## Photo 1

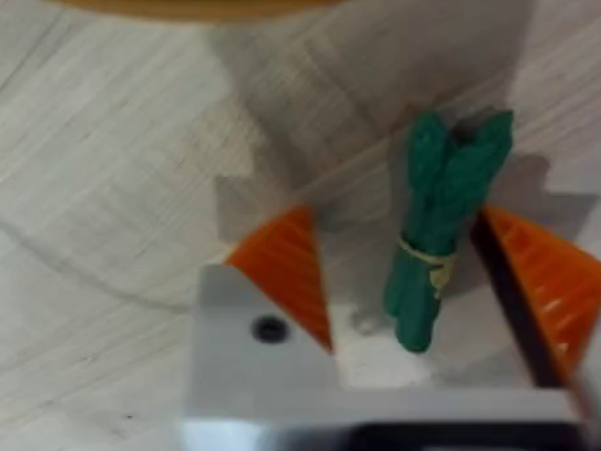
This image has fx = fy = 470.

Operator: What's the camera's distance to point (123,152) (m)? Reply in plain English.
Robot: It's roughly 0.182 m from the lens.
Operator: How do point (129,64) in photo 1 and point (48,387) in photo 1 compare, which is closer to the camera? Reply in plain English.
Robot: Point (129,64) in photo 1 is nearer.
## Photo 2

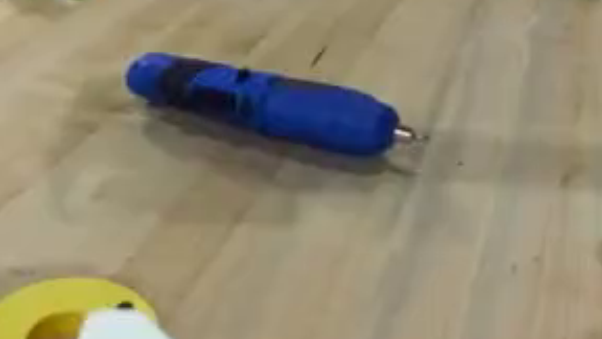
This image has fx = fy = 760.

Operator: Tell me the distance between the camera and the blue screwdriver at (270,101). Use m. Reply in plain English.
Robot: Somewhere near 0.542 m.
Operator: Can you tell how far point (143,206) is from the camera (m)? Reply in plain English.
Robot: 0.482 m from the camera.
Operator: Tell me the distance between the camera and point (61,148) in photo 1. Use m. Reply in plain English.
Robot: Point (61,148) in photo 1 sits about 0.182 m away.
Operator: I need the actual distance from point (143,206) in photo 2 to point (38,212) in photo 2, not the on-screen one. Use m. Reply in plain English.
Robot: Straight line: 0.064 m.
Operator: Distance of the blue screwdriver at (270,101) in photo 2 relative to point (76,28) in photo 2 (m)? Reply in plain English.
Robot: approx 0.263 m
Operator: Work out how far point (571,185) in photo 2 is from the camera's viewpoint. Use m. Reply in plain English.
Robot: 0.554 m or so.
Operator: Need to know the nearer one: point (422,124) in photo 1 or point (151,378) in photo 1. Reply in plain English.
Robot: point (422,124) in photo 1
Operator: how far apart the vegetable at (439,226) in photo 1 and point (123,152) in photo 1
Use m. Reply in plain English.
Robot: I'd say 0.124 m.
